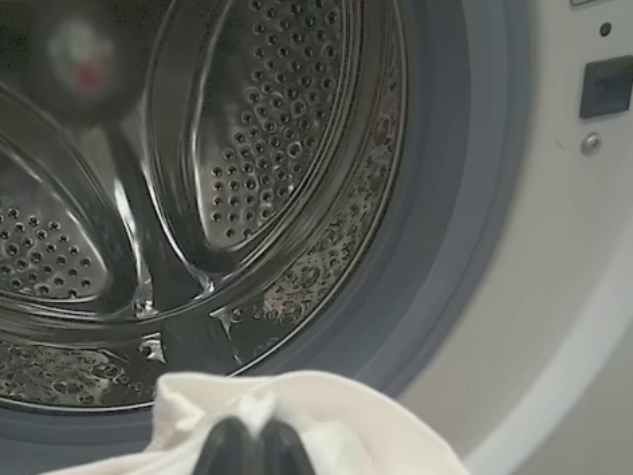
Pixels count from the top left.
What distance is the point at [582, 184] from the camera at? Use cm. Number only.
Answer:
27.7
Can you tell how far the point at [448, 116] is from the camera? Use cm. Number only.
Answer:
26.4
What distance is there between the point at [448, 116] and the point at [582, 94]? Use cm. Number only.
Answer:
4.8
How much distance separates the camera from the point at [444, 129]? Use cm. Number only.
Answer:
26.8
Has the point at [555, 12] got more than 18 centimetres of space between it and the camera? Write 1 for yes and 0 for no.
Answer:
1
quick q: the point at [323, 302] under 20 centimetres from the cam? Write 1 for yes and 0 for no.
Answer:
0
